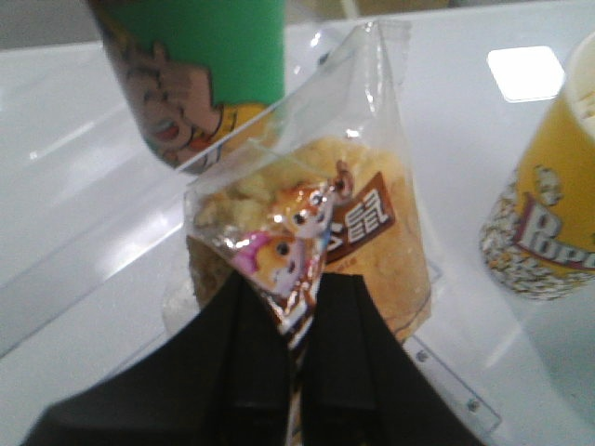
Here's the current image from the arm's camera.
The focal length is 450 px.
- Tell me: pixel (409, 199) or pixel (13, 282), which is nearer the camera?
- pixel (409, 199)
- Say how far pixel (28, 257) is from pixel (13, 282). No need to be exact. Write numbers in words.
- twenty-three millimetres
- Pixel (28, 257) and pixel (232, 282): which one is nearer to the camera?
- pixel (232, 282)
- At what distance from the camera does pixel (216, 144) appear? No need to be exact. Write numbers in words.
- one hundred ninety-two millimetres
